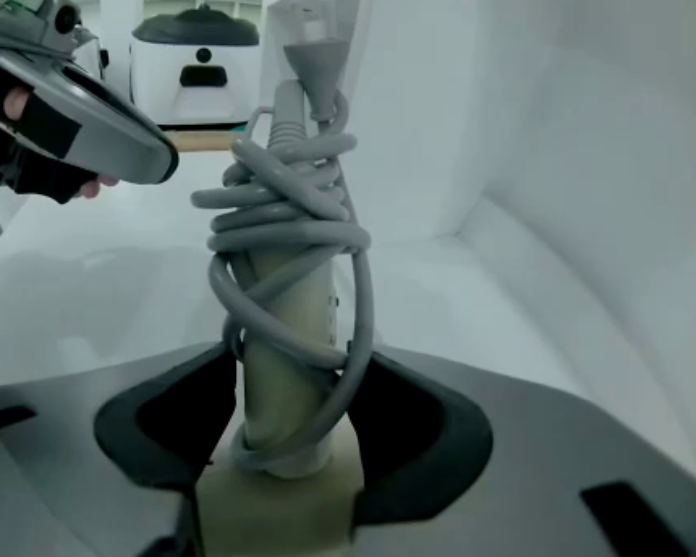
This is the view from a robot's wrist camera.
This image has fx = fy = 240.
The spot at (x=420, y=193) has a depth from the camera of 9.1 inches.
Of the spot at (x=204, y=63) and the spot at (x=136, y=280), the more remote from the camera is the spot at (x=204, y=63).
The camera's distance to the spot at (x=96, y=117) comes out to 2.0 inches.
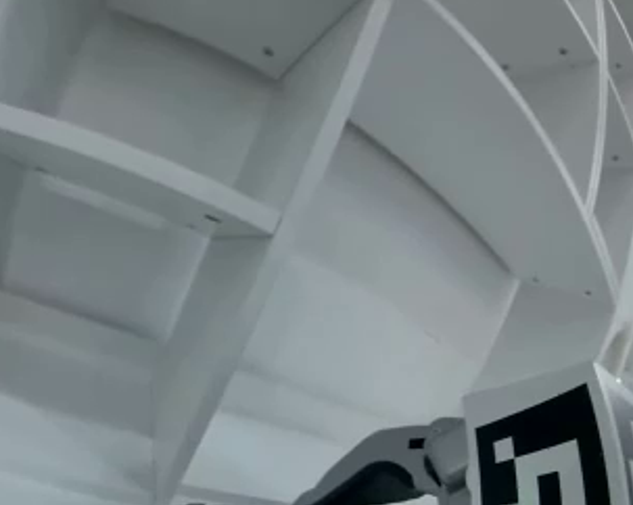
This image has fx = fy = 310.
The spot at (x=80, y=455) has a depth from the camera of 6.8 inches.
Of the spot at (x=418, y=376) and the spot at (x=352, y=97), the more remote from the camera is the spot at (x=418, y=376).
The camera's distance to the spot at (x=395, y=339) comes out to 24.1 inches.
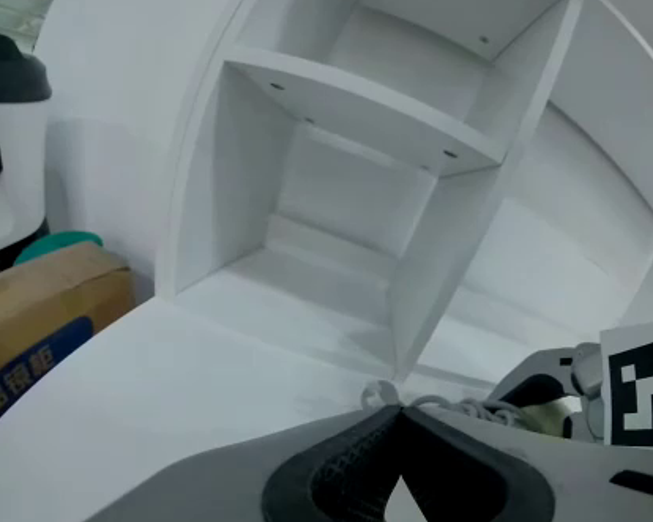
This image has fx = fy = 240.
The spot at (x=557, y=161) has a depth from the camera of 12.6 inches.
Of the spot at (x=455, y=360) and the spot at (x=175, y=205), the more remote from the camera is the spot at (x=455, y=360).
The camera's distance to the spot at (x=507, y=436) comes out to 2.0 inches.
